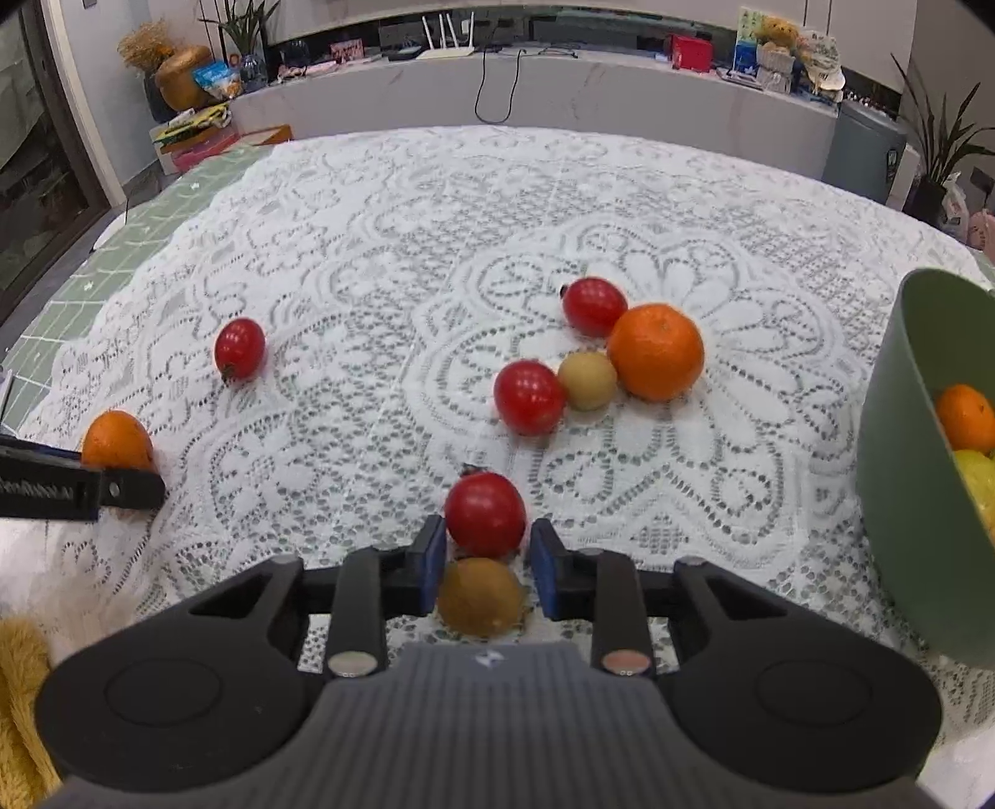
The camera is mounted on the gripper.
Would you say the red tomato at (530, 397) is wider than 1.9 in? Answer yes or no.
no

Guess how far the red tomato at (530, 397) is from the lens. (in inches)
~7 in

how far is it the orange at (654, 346) to the red tomato at (530, 397)
(in inches)
~2 in

